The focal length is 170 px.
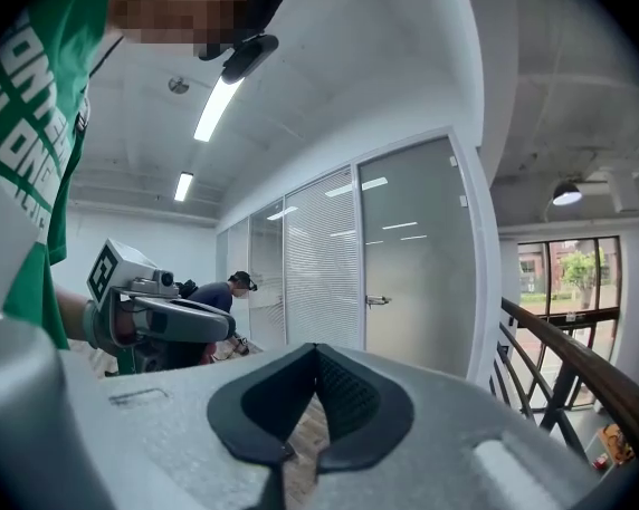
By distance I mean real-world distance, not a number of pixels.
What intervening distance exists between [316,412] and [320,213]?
1987mm

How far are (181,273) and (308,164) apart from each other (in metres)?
4.022

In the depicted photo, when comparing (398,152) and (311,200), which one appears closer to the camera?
(398,152)

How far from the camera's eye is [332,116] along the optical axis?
1785mm

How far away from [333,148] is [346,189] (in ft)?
1.867

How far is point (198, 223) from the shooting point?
3946 mm

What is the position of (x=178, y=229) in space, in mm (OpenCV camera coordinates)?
(-3612, -696, 3529)

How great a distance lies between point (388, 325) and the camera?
1308 millimetres

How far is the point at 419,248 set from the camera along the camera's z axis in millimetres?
1194

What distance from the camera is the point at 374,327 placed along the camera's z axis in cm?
138.7

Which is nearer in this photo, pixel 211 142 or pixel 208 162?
pixel 211 142

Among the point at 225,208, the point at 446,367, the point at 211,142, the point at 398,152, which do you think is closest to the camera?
the point at 446,367

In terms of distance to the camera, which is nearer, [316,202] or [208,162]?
[316,202]

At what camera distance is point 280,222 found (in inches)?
90.59

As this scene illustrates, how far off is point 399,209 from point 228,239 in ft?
11.941

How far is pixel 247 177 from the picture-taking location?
10.471 feet

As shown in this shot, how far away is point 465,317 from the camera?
3.022 ft

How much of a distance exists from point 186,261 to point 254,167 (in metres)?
2.923

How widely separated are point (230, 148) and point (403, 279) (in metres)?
3.522

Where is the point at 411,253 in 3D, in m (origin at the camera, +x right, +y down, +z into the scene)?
(0.726, -0.013, 1.232)

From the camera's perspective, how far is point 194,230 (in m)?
3.877

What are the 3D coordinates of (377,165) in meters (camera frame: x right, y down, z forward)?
(0.543, -0.848, 1.450)

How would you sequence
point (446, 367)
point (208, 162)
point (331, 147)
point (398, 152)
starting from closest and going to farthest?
point (446, 367), point (398, 152), point (331, 147), point (208, 162)
